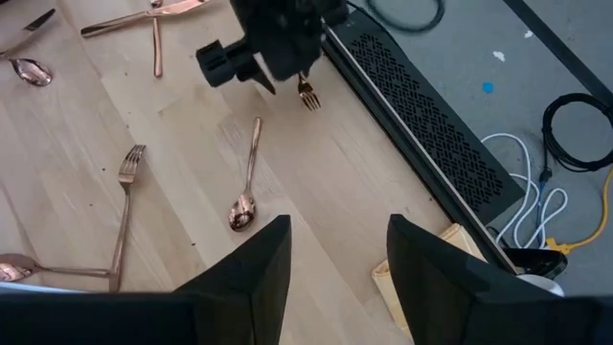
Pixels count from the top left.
To be level with the fork seen at (130, 162), the gripper must still advance 31.3 cm.
Only counting the approach direction, the small spoon seen at (241, 217) is forward of the fingertip plane by 27.3 cm.
To line the gripper up with the fork seen at (130, 162), it needs to move 25.7 cm left.
The lateral offset of the small spoon seen at (241, 217) from the gripper fingertips is 9.8 cm left.
